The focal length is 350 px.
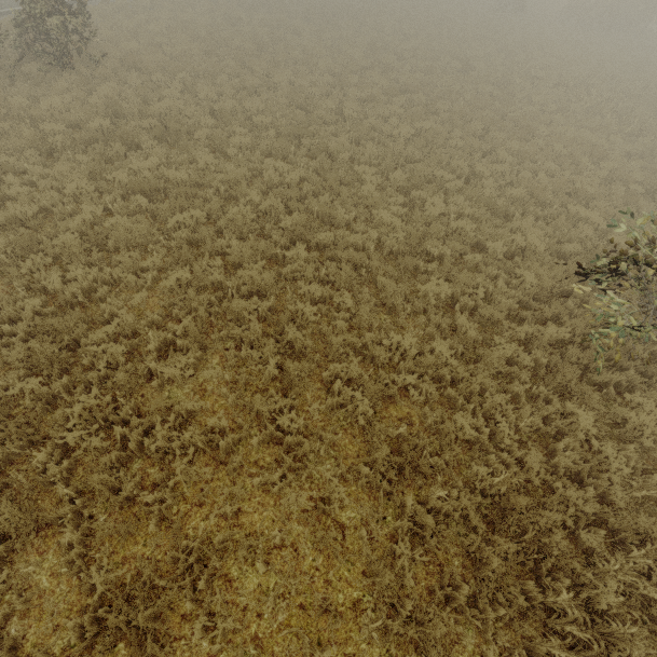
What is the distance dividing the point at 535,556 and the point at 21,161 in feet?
46.7

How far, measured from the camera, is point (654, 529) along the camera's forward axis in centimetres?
483

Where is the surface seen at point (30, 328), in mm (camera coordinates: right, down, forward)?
(-5233, -2, 6026)

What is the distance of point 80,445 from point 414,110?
16.0 m

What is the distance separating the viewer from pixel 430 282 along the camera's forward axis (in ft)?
24.4

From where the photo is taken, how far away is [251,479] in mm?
5196

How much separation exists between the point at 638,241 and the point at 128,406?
832cm

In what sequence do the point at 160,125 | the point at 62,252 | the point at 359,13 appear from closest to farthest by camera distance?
the point at 62,252, the point at 160,125, the point at 359,13

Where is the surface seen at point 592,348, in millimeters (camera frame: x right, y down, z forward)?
(5468, 421, 7197)

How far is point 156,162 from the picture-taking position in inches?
389

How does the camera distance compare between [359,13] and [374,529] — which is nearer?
[374,529]

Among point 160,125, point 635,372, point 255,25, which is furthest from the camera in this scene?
point 255,25

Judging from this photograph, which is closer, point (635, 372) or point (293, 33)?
point (635, 372)

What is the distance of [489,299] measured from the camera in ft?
27.2

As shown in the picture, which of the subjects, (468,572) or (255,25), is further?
(255,25)

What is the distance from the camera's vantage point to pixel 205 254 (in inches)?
311

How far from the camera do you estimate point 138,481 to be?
486 centimetres

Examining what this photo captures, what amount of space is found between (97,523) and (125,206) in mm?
6975

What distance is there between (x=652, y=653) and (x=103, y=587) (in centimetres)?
646

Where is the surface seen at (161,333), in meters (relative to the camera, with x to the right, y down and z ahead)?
(-2.99, 0.09, 6.15)

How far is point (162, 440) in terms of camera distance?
15.9ft

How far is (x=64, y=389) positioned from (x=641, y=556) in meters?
8.66

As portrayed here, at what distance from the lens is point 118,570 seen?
4058 millimetres
